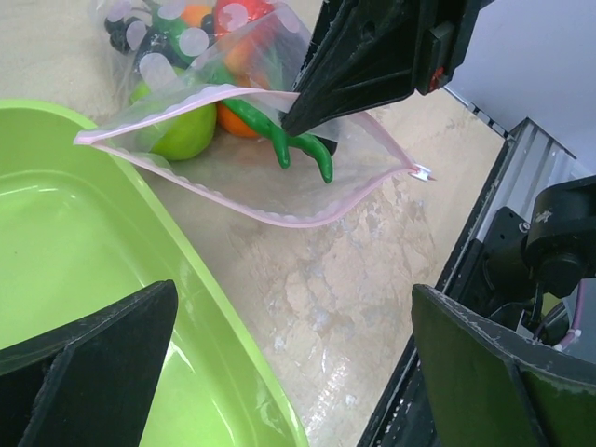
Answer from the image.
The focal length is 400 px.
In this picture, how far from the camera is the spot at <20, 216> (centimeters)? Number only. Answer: 32.9
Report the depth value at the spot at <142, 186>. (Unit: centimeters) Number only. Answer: 28.9
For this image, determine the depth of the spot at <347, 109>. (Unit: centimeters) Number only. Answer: 24.3
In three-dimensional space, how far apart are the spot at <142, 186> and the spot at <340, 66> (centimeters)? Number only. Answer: 16.5
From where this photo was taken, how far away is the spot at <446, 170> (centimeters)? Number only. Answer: 51.2
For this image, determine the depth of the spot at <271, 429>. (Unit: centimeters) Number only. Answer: 27.1
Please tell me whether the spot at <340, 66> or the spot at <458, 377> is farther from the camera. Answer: spot at <340, 66>
